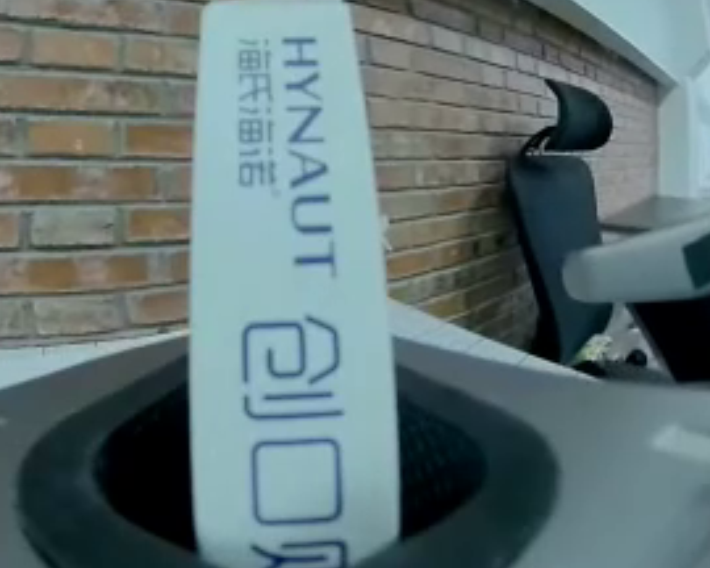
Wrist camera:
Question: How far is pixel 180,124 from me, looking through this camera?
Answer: From where the picture was taken, pixel 180,124 is about 47.2 centimeters away.

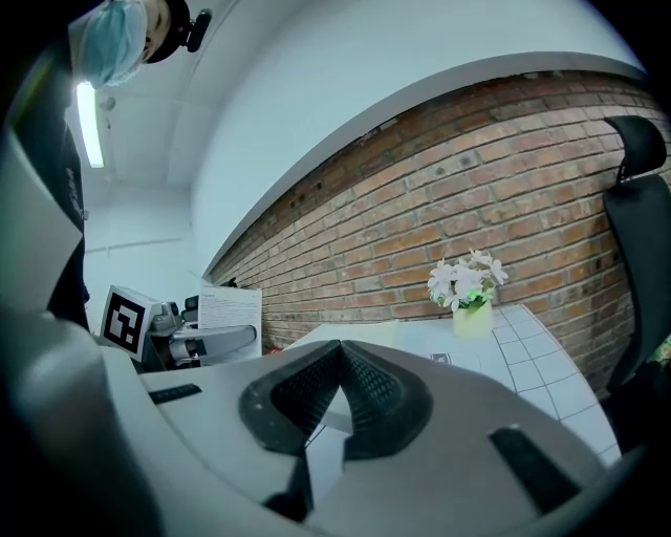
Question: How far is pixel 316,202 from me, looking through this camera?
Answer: From where the picture was taken, pixel 316,202 is about 69.1 centimeters away.

